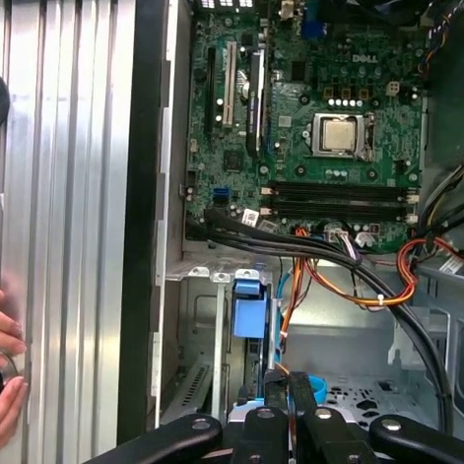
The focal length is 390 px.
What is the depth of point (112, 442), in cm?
43.9
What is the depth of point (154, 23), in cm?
25.5
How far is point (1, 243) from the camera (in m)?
0.44
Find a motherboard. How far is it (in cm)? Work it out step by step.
Position in the image: (306, 106)
Edges: (190, 112), (422, 131)
Apparent size = √((422 - 190)² + (131 - 112)²) = 233 px
Actual size ≈ 24.6 cm
Depth = focal length × actual size / apparent size = 390 × 24.6 / 233 = 41.2 cm
